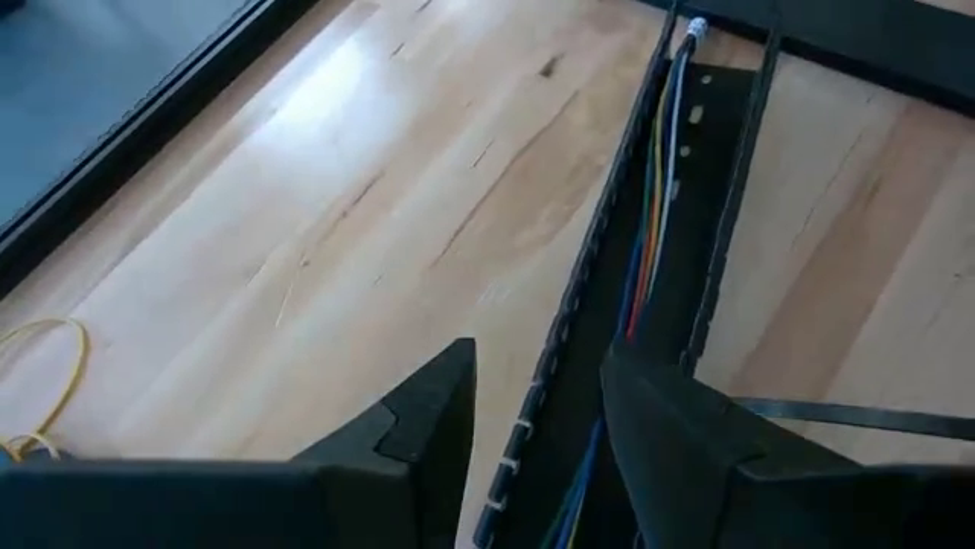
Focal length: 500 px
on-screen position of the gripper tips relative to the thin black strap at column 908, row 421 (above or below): above
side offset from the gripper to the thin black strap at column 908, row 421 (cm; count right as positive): +14.9
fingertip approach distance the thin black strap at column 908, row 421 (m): 0.060
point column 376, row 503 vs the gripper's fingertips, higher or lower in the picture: lower
